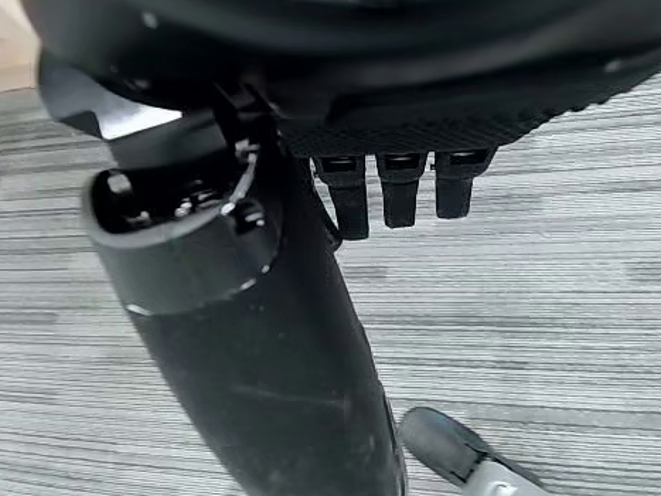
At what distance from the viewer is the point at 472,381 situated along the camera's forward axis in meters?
0.589

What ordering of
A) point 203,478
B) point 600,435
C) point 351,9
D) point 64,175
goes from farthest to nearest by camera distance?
point 64,175 > point 203,478 > point 600,435 > point 351,9

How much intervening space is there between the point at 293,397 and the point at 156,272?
0.118 feet

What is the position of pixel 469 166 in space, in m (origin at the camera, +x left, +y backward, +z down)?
(-0.037, -0.113, -0.022)

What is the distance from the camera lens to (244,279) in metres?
0.068

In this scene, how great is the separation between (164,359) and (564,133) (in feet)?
2.338

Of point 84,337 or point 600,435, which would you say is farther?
point 84,337

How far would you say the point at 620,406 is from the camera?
0.537 metres

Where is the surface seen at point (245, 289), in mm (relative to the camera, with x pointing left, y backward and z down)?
(14, -69, 7)

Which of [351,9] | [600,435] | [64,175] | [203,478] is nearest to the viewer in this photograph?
[351,9]

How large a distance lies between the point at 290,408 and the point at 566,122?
709mm

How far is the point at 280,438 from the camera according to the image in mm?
87

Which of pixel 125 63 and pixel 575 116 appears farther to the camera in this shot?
pixel 575 116

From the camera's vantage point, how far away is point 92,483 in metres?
0.725

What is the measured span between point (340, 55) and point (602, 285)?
648 mm

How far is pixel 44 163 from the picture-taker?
0.964 m

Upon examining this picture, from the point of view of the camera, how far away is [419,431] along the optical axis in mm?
531

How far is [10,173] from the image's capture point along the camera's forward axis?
0.988 metres

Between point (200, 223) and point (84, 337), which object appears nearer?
point (200, 223)

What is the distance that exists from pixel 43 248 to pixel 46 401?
0.304 m

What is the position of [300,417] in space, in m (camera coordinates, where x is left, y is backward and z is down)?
(0.006, -0.086, 0.034)

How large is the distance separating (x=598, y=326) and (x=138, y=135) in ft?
2.125

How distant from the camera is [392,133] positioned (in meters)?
0.072
